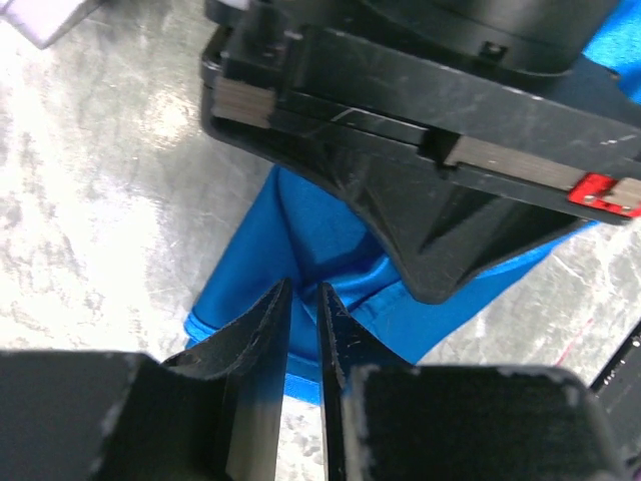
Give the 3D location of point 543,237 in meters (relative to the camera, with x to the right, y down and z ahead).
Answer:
(0.065, -0.001, 0.114)

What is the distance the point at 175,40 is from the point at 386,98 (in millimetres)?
94

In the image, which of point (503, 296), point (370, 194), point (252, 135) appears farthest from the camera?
point (503, 296)

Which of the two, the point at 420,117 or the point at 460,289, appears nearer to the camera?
the point at 420,117

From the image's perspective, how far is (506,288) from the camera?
167 millimetres

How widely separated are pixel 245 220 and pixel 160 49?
0.064 m

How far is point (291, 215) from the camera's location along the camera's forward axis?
0.147 metres

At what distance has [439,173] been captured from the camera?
0.272 feet

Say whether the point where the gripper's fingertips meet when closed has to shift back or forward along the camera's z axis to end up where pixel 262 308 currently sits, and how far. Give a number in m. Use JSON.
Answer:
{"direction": "back", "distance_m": 0.037}

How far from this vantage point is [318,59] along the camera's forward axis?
2.41 inches

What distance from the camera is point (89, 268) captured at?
148mm

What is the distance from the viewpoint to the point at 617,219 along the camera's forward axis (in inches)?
3.46

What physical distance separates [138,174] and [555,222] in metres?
0.136

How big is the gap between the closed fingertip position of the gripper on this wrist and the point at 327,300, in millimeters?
29

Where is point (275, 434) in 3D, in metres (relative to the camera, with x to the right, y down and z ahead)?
(-0.013, 0.060, 0.121)

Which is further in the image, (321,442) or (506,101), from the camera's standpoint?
(321,442)

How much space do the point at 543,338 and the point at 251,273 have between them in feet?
0.526

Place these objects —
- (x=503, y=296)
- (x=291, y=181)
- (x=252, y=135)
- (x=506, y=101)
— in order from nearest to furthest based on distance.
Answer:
1. (x=506, y=101)
2. (x=252, y=135)
3. (x=291, y=181)
4. (x=503, y=296)

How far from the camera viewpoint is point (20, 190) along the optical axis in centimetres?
13.4

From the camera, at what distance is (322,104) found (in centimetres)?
7.9

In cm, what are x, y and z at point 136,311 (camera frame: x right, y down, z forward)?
(-7.4, 2.8, 15.8)

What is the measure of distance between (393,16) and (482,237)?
82 millimetres

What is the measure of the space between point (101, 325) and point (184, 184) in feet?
0.223

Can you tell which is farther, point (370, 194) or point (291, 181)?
point (291, 181)

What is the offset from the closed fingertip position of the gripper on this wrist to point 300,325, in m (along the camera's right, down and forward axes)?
(-0.002, 0.017, 0.019)

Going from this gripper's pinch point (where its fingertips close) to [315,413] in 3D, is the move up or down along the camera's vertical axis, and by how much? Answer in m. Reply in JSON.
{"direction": "down", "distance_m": 0.067}

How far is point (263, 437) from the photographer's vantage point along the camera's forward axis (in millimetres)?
97
